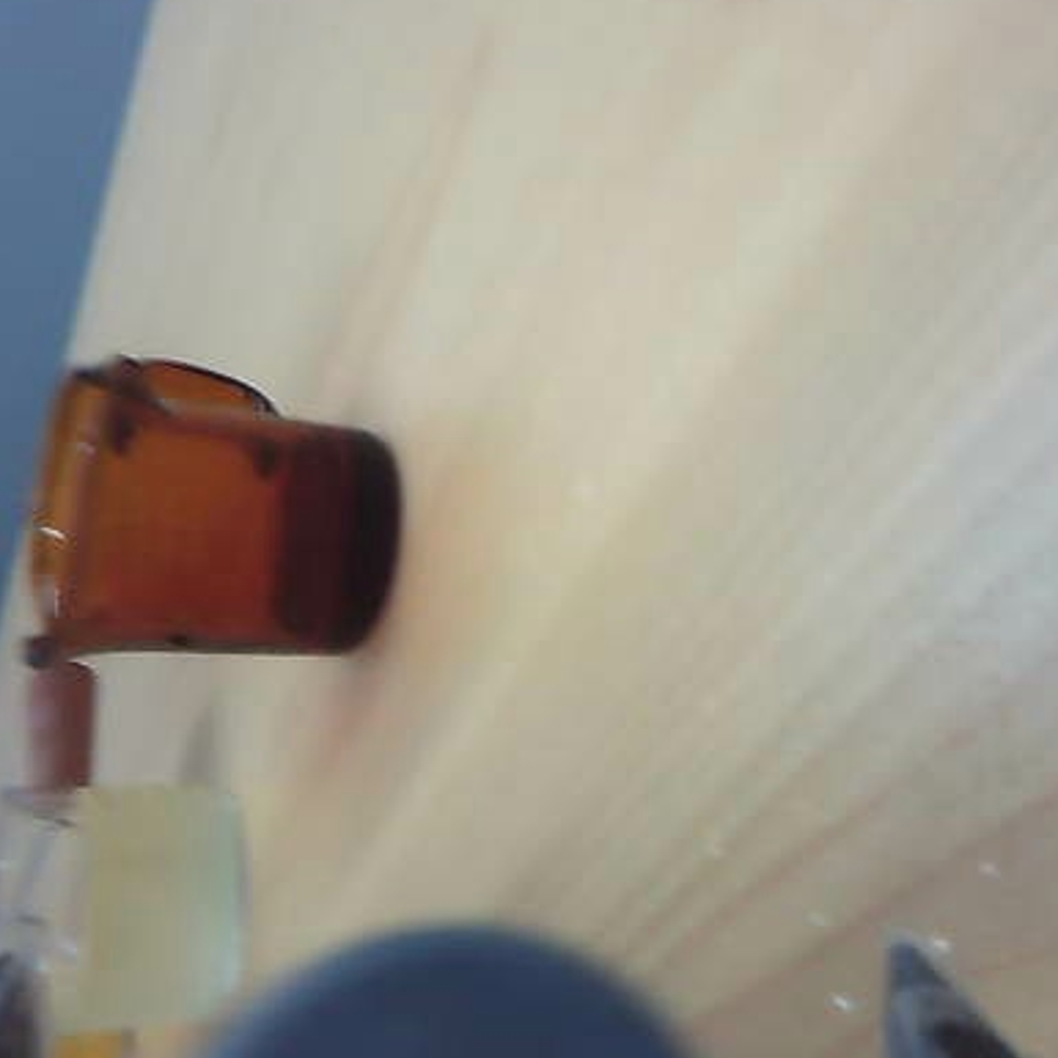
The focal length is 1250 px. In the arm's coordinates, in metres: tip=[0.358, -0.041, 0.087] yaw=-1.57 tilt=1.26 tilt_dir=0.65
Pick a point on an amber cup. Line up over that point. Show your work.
Amber cup: at (204, 520)
Going straight down, the gripper lands at: (968, 962)
Offset right in the image: about -0.138 m
Offset up in the image: about 0.069 m
Image right, in the arm's axes = (cos(yaw), sin(yaw)) = (cos(-1.57), sin(-1.57)) = (0.001, -1.000)
Image up, in the arm's axes = (-sin(yaw), cos(yaw)) = (1.000, 0.001)
Move = offset right * image right + offset up * image up = -0.138 * (0.001, -1.000) + 0.069 * (1.000, 0.001) = (0.069, 0.138) m
Target = tip + move = (0.358, -0.041) + (0.069, 0.138) = (0.427, 0.097) m
Distance to move = sqrt(0.069^2 + 0.138^2) = 0.154 m
Lined up to begin with (within 0.02 m)? 0.154 >= 0.02, so no
